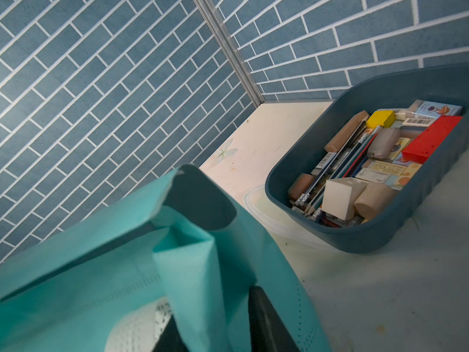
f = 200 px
pointing at the dark blue bin at (400, 86): required horizontal and vertical move
Report lengths in centimeters. Digits only. Positive means right and up. [25.9, 7.7]
How far ahead, along the approach direction, is the dark blue bin at (400, 86) from the gripper fingers (centimeters)? Digits only. 25.2
